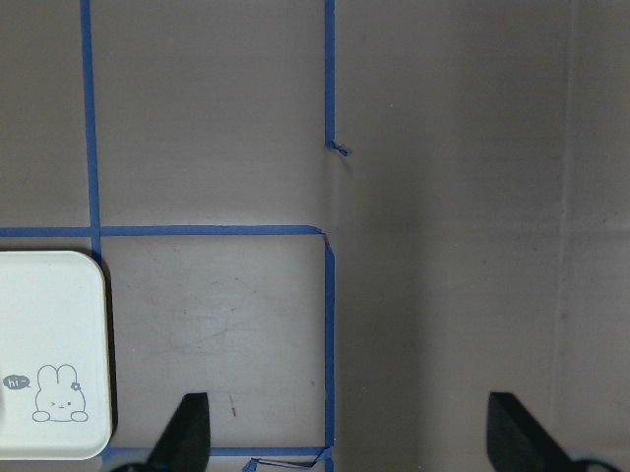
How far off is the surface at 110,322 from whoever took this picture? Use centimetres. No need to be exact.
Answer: approx. 47 cm
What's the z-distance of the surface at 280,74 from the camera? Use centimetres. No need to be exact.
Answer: approx. 45 cm
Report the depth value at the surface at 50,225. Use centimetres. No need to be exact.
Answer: approx. 47 cm
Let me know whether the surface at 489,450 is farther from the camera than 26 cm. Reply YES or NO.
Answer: NO
